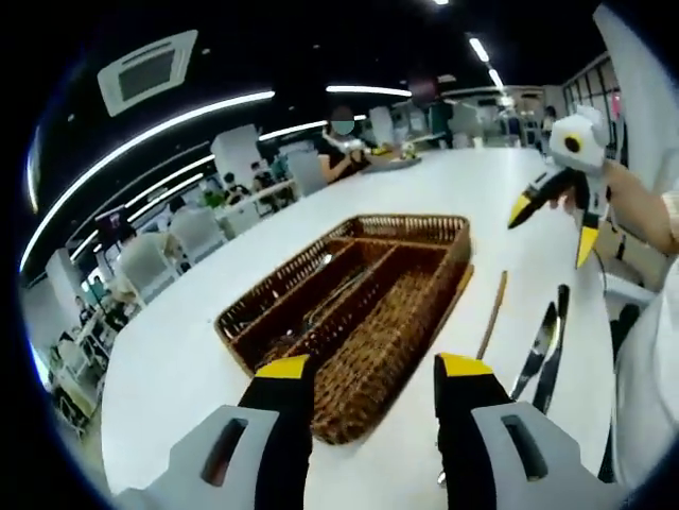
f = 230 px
Estimate the camera's range to the spot at pixel (488, 153). Use a full sentence.
Answer:
The range from the camera to the spot at pixel (488, 153) is 107.9 centimeters.
Estimate the camera's range to the spot at pixel (194, 174). Use a full sentence.
Answer:
The range from the camera to the spot at pixel (194, 174) is 315.3 centimeters.
Estimate the camera's range to the spot at pixel (411, 419). Use a full sentence.
Answer:
The range from the camera to the spot at pixel (411, 419) is 15.1 centimeters.
Estimate the camera's range to the spot at pixel (203, 239). Use a full sentence.
Answer:
The range from the camera to the spot at pixel (203, 239) is 168.8 centimeters.
Estimate the camera's range to the spot at pixel (359, 423). Use a full sentence.
Answer:
The range from the camera to the spot at pixel (359, 423) is 14.5 centimeters.
